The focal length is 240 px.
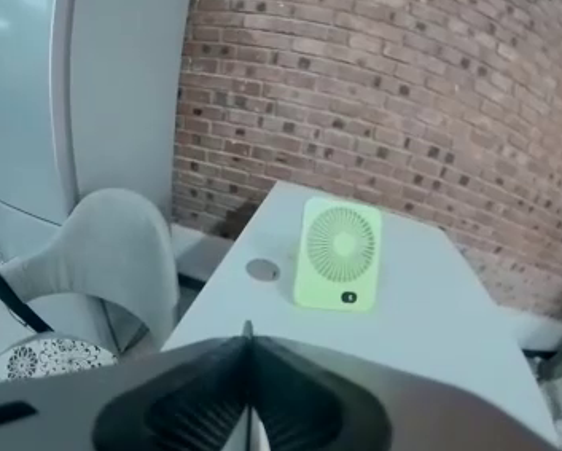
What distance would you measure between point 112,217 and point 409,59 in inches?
39.47

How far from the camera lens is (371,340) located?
12.64 inches

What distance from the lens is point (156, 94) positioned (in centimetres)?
64.7

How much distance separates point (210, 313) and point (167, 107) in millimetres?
751

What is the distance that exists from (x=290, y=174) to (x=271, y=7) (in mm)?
620

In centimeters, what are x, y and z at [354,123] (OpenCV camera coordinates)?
(26.9, -36.2, 81.8)

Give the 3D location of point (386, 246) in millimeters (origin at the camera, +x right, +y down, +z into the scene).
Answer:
(259, 52, 579)

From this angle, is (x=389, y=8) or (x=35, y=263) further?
(x=389, y=8)

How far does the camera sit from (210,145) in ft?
3.02

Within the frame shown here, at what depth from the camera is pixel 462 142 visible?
2.581 feet

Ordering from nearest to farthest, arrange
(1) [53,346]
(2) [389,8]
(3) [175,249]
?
(1) [53,346], (2) [389,8], (3) [175,249]

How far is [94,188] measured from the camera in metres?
0.49

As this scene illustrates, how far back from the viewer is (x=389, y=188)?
0.91 meters

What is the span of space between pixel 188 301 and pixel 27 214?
0.88m

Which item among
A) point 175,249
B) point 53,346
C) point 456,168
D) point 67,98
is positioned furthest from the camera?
point 175,249

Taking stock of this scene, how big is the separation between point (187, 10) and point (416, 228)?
1067 mm

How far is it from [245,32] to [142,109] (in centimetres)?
46.0

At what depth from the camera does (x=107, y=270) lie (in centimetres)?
45.2

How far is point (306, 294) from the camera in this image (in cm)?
34.4

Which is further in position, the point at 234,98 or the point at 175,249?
the point at 175,249

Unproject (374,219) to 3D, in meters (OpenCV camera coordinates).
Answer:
(0.150, -0.009, 0.379)

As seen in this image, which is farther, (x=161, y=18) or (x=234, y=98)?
(x=234, y=98)

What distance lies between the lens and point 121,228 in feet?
1.38
